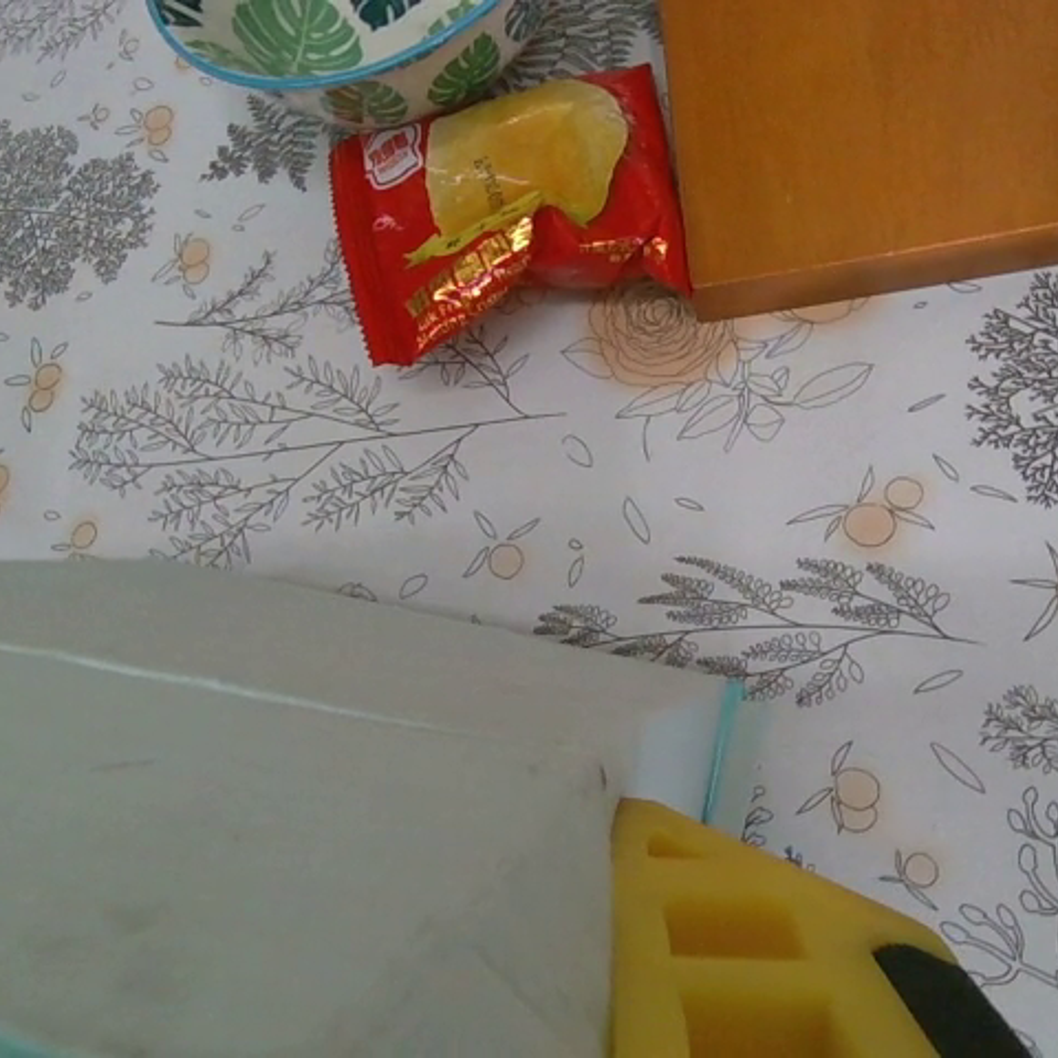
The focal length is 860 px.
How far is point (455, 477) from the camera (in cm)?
23.1
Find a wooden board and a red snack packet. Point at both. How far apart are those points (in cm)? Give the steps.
Wooden board: at (871, 148), depth ≈ 20.8 cm
Red snack packet: at (543, 186), depth ≈ 21.9 cm
Offset across the image ≈ 8.1 cm
Depth offset = 21.9 - 20.8 = 1.1 cm
Straight-line distance = √(offset across the image² + depth offset²) = √(8.1² + 1.1²) = 8.2 cm
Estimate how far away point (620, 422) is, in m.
0.22
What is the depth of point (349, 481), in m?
0.24
